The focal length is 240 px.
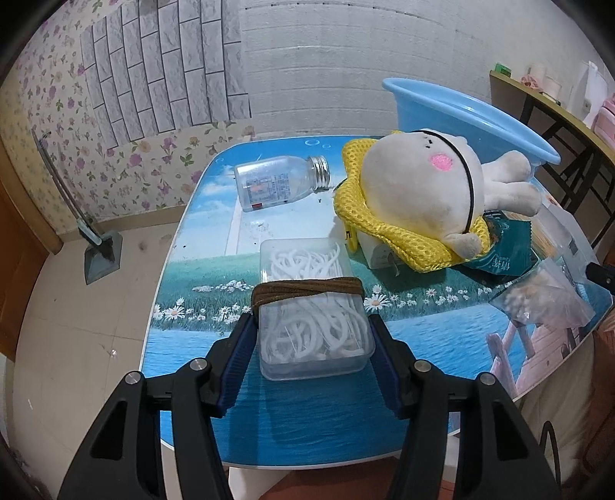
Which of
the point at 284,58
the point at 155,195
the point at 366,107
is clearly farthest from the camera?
the point at 155,195

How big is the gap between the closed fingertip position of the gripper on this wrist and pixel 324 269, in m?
0.030

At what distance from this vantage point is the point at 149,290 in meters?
0.779

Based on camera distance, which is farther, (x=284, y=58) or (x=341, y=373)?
(x=284, y=58)

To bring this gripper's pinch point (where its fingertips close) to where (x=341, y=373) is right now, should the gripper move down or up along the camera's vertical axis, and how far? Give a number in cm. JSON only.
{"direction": "down", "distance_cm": 2.1}

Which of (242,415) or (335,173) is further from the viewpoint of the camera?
(335,173)

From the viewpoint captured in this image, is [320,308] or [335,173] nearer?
[320,308]

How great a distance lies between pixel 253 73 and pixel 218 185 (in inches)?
23.02

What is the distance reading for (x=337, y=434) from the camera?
94 mm

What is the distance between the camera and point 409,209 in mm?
107

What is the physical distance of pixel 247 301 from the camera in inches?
5.75

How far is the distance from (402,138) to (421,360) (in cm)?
11.1

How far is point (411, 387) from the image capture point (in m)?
0.066

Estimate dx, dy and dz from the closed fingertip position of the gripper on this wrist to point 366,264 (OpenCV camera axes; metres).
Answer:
(0.040, -0.029, 0.031)

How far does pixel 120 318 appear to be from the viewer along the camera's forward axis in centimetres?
69.6

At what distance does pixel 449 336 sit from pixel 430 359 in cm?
2.1

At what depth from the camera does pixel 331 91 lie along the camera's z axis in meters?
0.619

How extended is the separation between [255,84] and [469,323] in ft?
2.591

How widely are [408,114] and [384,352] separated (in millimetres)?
242

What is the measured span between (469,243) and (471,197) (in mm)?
25

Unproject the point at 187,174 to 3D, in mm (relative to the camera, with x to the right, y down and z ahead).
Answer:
(-487, -332, 820)

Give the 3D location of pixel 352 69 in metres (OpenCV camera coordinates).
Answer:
(0.134, -0.582, 0.555)

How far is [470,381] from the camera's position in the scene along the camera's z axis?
0.209ft

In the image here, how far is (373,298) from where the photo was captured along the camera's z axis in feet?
0.473

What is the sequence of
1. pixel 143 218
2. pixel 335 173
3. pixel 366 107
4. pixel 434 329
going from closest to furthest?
pixel 434 329
pixel 335 173
pixel 366 107
pixel 143 218

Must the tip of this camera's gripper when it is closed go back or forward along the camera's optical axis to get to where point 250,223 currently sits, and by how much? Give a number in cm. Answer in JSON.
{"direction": "forward", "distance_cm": 6.3}

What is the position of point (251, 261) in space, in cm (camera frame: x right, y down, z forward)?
(-4.1, 0.3, 16.7)
